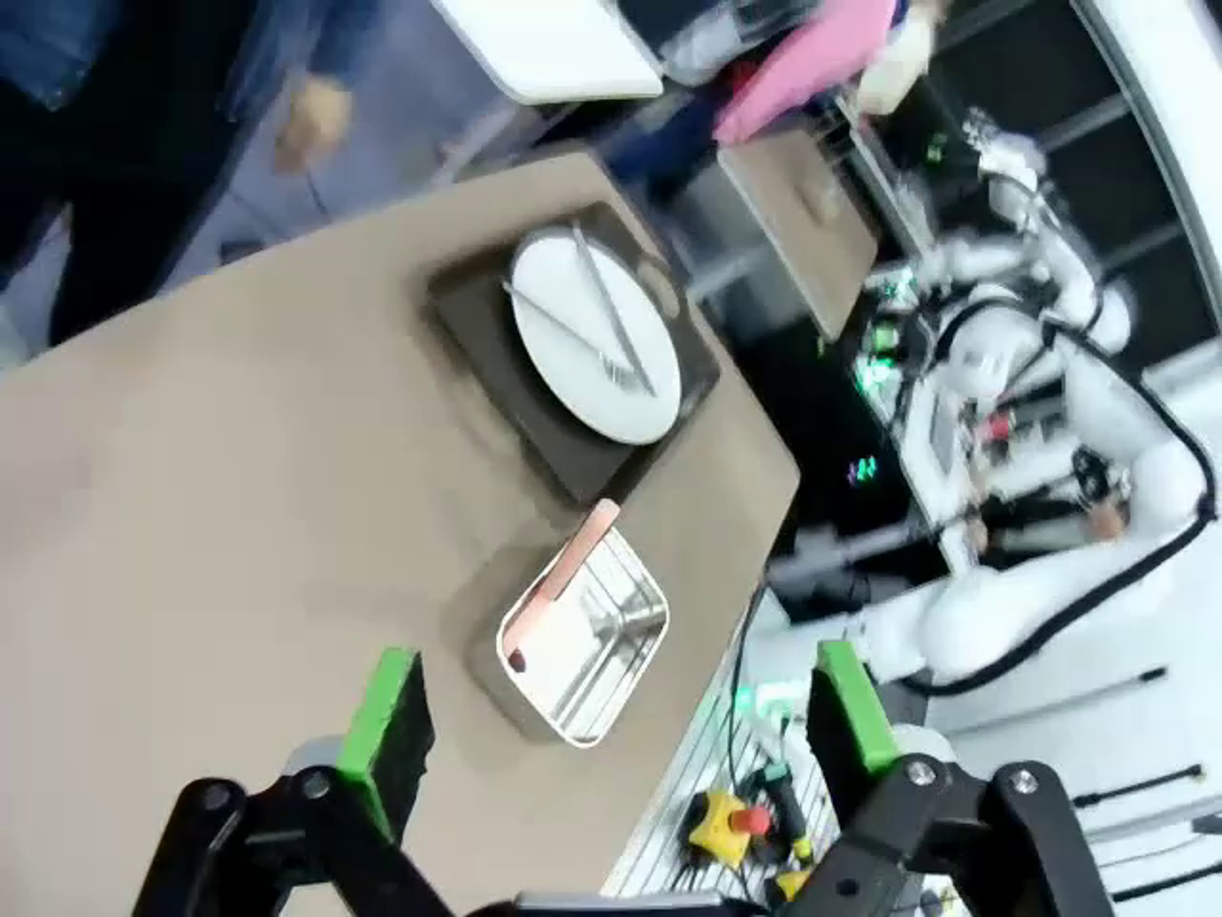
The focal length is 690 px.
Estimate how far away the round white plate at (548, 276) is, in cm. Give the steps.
Actual size ≈ 26.6 cm
Edge pixels: (542, 231), (647, 441)
Apparent size = √((647 − 542)² + (441 − 231)²) = 235 px
Depth = focal length × actual size / apparent size = 690 × 26.6 / 235 = 78.1 cm
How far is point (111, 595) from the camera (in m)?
0.346
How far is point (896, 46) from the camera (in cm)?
218.0
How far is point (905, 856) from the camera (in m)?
0.088
